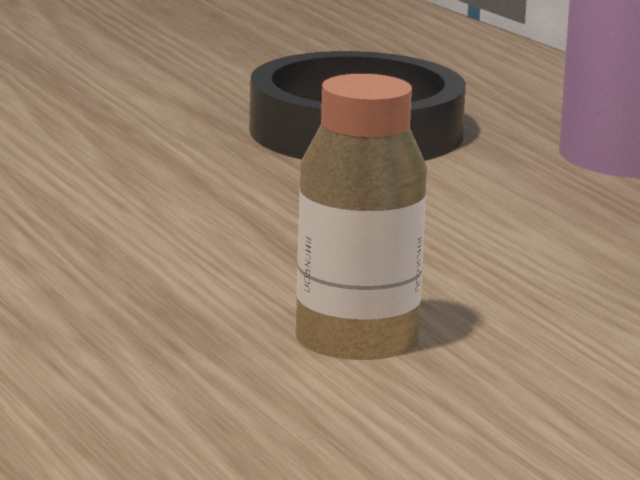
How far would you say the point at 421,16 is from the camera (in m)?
1.249

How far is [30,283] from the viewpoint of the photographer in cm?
87.4

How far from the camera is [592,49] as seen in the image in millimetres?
1002

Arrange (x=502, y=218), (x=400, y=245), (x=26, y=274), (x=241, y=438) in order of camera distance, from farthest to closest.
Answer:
(x=502, y=218) > (x=26, y=274) > (x=400, y=245) > (x=241, y=438)

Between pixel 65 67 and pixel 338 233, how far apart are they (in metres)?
0.369

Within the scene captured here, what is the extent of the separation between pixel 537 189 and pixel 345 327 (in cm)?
20.3

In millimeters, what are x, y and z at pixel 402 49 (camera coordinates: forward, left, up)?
(1188, -41, 94)

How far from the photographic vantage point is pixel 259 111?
1.033m

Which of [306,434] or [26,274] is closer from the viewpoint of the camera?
[306,434]

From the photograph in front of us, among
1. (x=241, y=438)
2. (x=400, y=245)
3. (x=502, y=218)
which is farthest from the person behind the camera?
(x=502, y=218)

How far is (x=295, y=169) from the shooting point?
1006 millimetres

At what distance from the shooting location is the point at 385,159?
2.614 ft

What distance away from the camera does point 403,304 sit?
816mm

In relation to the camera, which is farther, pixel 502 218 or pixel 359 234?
pixel 502 218

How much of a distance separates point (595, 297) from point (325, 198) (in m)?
0.131

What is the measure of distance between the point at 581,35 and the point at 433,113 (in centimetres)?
7.0

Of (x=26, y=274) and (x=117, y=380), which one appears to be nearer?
(x=117, y=380)

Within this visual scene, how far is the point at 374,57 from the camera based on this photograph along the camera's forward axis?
108.4 cm

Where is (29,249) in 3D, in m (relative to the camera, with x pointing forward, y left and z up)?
(0.907, 0.110, -0.004)

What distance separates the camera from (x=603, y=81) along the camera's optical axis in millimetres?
1002

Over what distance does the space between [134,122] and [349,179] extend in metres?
0.283

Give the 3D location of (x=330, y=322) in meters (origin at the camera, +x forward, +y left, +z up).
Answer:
(0.814, -0.004, -0.028)

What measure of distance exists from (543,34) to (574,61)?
0.625 feet
